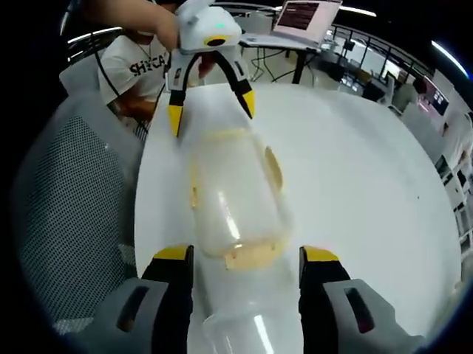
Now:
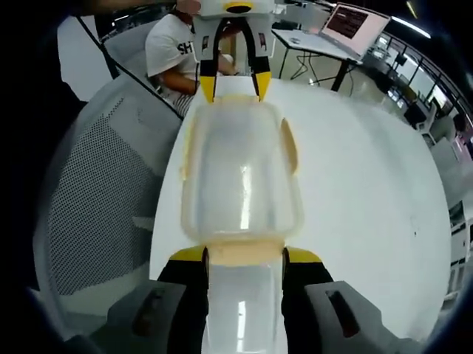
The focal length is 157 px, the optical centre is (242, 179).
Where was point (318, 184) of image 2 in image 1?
[318, 175]
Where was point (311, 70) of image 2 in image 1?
[267, 71]
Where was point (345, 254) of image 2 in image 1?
[369, 238]
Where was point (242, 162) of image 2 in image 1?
[231, 169]
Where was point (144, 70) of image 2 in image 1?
[100, 99]
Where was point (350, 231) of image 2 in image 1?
[365, 214]
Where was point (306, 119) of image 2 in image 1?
[281, 113]
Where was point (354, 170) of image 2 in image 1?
[346, 153]
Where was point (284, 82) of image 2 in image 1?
hidden
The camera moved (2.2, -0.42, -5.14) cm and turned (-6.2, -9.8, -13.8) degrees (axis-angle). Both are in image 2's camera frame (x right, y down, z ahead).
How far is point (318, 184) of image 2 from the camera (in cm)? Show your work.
In image 1: (318, 175)
Lens distortion: too large to triangulate
Estimated depth ≈ 25.2 cm
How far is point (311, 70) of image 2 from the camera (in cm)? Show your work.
In image 1: (267, 71)
Lens distortion: too large to triangulate
Estimated depth ≈ 69.0 cm
